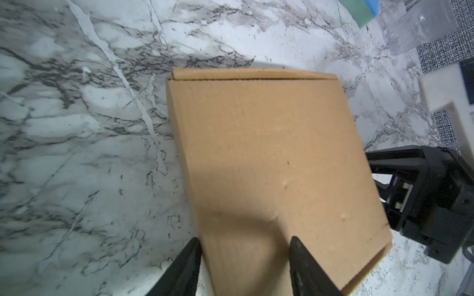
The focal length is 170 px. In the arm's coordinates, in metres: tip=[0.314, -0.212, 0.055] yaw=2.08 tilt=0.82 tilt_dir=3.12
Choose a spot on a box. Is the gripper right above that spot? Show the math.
Box: pixel (269, 153)
Going straight down, the gripper lands at: (242, 247)
Offset right in the image ≈ 0.018 m
Offset up in the image ≈ 0.052 m
Image right, in the arm's axes = (cos(yaw), sin(yaw)) = (cos(2.08), sin(2.08)) = (-0.487, 0.873)
Image up, in the arm's axes = (-sin(yaw), cos(yaw)) = (-0.873, -0.487)
Move = offset right × image right + offset up × image up = 0.018 × (-0.487, 0.873) + 0.052 × (-0.873, -0.487) = (-0.054, -0.010) m
Goal = tip + move = (0.314, -0.212) + (-0.054, -0.010) = (0.260, -0.222) m
Length of the move = √((-0.054)² + (-0.010)²) = 0.055 m
Lined up (within 0.02 m)? 0.055 ≥ 0.02, so no
